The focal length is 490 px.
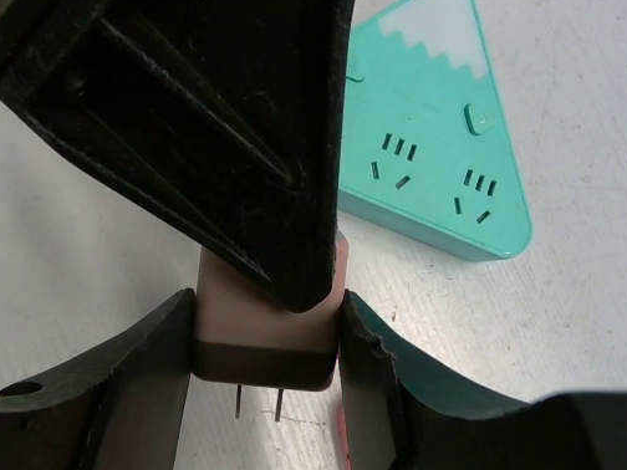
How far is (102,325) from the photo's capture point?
19.7 centimetres

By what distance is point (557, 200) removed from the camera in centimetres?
28.3

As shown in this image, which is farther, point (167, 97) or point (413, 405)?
point (167, 97)

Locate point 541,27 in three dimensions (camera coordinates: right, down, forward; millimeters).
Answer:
(143, -130, 315)

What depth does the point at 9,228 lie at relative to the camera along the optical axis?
0.20 m

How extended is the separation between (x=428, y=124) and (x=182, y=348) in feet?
0.50

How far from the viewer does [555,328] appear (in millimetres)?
260

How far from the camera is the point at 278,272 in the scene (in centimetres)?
11.6

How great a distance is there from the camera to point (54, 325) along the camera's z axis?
192mm

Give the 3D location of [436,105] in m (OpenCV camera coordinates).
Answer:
(0.055, -0.059, 0.225)

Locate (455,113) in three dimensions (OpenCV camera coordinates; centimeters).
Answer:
(6.5, -5.5, 22.7)

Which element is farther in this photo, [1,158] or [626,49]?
[626,49]

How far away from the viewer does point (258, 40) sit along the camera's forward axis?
0.304 ft

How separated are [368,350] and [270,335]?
40 millimetres

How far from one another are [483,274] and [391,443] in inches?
7.83

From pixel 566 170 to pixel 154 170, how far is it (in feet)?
0.86

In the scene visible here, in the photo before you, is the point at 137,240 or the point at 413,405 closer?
the point at 413,405

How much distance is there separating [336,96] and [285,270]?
42mm

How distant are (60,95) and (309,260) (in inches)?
2.43

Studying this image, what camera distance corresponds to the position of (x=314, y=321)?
131 mm

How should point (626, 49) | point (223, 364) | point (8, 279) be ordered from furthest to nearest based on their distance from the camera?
point (626, 49)
point (8, 279)
point (223, 364)

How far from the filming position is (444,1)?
23.0 centimetres

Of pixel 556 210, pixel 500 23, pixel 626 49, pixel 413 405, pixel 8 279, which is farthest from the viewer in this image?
pixel 626 49
